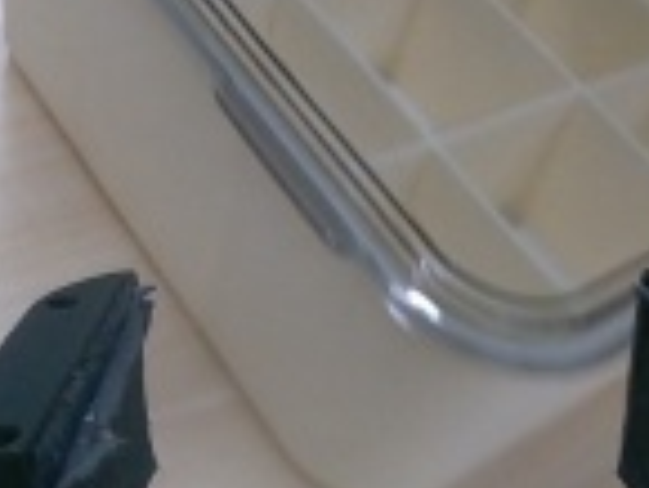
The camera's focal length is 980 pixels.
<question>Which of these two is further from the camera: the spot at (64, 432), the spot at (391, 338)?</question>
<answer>the spot at (391, 338)</answer>
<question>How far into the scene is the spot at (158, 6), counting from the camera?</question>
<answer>7.6 inches</answer>
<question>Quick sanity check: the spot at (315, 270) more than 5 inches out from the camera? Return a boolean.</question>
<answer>true</answer>
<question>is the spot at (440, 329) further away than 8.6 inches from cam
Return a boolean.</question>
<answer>false</answer>
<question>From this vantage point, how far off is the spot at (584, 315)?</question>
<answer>6.7 inches</answer>
